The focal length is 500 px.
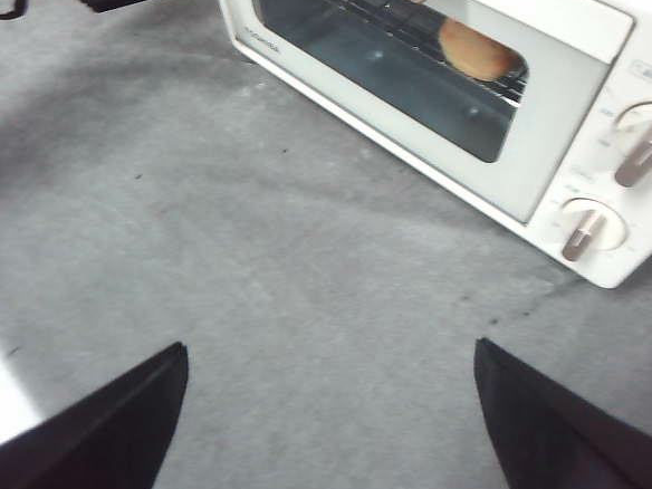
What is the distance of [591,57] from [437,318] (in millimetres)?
192

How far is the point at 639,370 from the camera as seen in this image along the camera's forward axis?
0.32 metres

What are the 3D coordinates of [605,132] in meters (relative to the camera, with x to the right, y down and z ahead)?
(0.132, -0.053, 0.237)

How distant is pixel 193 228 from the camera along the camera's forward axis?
0.40 metres

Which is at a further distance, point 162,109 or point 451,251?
point 162,109

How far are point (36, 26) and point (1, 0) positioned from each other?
0.246 feet

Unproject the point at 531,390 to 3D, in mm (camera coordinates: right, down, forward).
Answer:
(38, 27, 94)

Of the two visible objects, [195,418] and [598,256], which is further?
[195,418]

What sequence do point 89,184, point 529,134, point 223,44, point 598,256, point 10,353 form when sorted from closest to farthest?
point 529,134, point 598,256, point 10,353, point 89,184, point 223,44

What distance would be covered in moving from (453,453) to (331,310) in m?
0.12

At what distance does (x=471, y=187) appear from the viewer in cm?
35.1

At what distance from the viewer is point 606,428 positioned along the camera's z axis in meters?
0.08

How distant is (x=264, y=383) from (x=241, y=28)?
29.9cm

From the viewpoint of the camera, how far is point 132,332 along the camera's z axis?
0.36m

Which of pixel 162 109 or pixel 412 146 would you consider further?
pixel 162 109

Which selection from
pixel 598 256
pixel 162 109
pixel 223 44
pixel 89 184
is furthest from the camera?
pixel 223 44

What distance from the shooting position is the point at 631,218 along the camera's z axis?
10.36 inches

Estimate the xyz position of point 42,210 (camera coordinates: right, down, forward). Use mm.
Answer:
(-233, -28, 418)

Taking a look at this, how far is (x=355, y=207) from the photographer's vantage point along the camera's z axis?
0.40 meters

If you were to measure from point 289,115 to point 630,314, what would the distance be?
1.009 feet

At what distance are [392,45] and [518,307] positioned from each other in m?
0.24

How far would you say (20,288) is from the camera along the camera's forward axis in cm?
38.4

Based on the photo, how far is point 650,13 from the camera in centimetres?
18.7
